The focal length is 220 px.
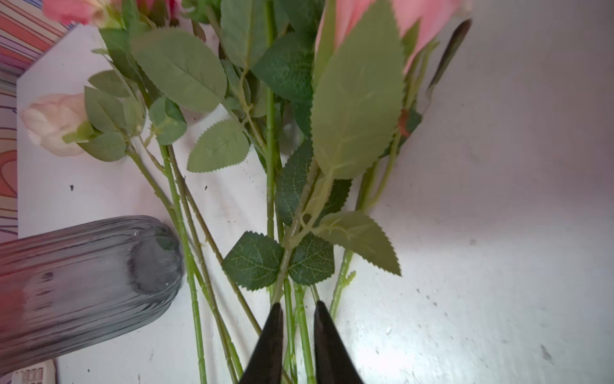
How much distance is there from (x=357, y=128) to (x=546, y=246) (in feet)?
0.427

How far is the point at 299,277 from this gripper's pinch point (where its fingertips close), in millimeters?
38

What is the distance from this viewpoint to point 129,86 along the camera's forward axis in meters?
0.199

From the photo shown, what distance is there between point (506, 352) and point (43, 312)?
0.283 metres

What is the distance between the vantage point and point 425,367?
0.451ft

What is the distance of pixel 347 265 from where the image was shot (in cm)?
13.7

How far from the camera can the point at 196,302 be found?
21.2 cm

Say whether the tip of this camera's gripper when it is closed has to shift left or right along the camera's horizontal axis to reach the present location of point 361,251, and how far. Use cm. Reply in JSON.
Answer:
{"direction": "right", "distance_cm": 3.4}

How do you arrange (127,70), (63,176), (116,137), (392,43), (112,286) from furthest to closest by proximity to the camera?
(63,176), (116,137), (127,70), (112,286), (392,43)

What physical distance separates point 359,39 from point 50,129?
0.355m

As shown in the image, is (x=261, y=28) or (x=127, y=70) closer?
(x=261, y=28)

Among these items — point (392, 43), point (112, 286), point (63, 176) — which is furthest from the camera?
point (63, 176)

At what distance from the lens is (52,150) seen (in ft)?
0.852

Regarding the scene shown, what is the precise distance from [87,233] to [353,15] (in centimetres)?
22.7

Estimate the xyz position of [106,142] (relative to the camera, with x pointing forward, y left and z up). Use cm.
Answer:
(26.0, 22.7, 5.6)

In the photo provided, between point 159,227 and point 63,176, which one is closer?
point 159,227

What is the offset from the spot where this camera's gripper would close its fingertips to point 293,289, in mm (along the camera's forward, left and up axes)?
(65, 0, -18)

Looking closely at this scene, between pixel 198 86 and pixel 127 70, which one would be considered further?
pixel 127 70

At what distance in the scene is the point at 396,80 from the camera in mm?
72

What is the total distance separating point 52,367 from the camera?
311 mm

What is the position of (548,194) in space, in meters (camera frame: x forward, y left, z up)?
(0.118, -0.140, -0.002)

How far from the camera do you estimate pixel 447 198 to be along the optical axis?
0.447 ft

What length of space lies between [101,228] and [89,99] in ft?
0.596

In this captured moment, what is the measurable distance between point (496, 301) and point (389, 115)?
5.08 inches

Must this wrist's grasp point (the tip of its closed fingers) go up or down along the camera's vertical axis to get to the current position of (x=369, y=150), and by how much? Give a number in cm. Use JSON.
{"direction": "up", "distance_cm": 6.6}

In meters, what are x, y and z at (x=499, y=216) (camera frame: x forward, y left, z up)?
(0.126, -0.121, -0.014)

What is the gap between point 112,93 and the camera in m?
0.218
